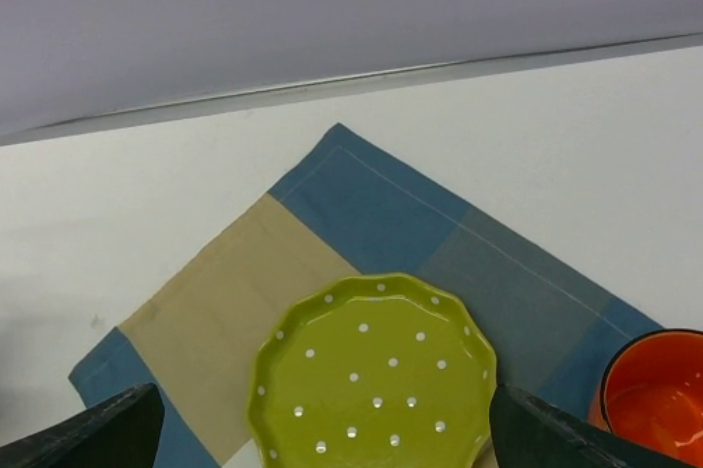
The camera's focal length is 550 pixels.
<question>How far is the checked placemat located at column 397, row 222 from the end of the gripper fingers? Reply in plain English.</question>
<answer>14.3in, roughly.</answer>
<question>does the green plate located at column 372, row 397 fall within 20in of gripper tips</question>
<answer>yes</answer>
